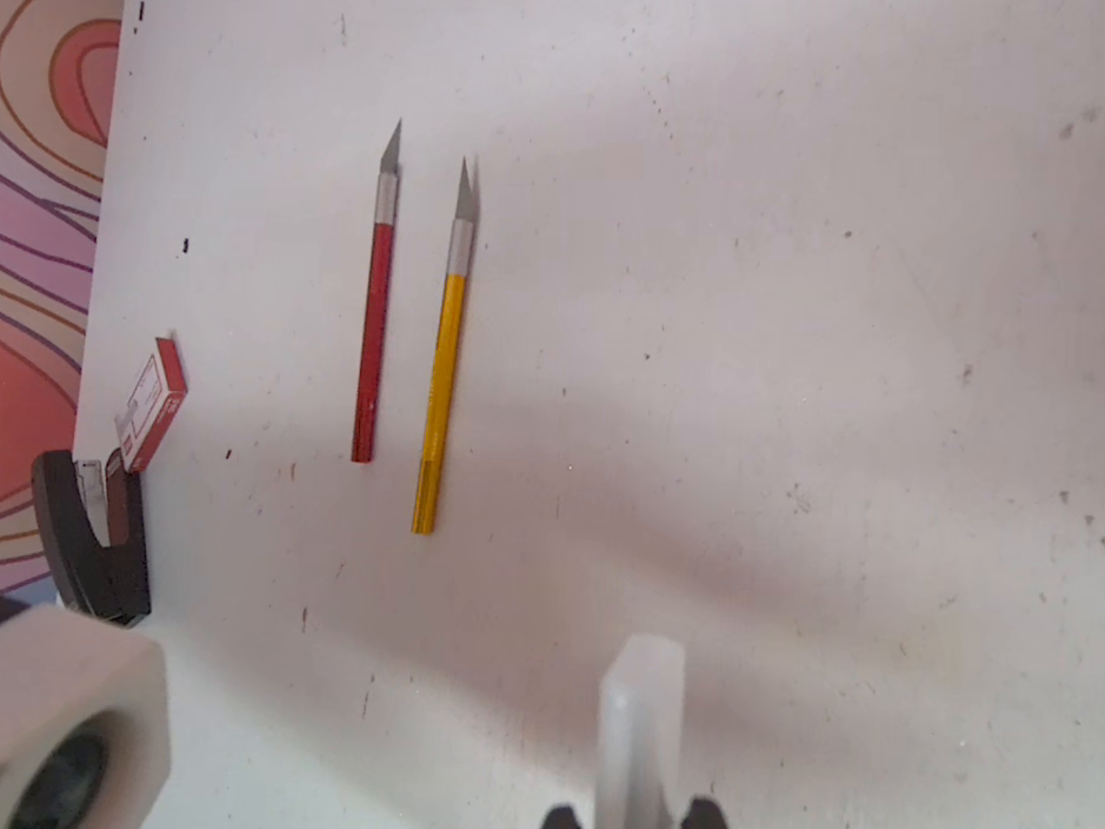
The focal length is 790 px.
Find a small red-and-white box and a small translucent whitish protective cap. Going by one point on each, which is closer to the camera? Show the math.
Small red-and-white box: pixel (158, 389), depth ~ 45.4 cm
Small translucent whitish protective cap: pixel (637, 782), depth ~ 8.4 cm
Compare the depths: 8.4 < 45.4
Closer: small translucent whitish protective cap
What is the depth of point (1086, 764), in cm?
16.9
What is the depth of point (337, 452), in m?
0.353
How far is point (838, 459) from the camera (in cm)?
20.9
